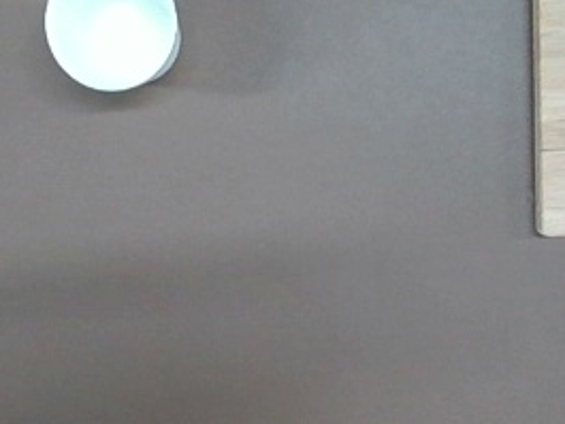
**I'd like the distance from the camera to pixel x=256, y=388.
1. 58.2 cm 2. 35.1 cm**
1

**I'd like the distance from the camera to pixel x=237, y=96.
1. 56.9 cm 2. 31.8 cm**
1

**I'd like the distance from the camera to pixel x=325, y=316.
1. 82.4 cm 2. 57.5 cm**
2

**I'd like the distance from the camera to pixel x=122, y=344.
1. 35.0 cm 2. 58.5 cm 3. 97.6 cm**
2

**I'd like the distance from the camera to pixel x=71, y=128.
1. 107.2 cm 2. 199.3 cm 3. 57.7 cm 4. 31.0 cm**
3

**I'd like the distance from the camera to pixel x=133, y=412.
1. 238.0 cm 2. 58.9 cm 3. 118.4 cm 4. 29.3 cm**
2

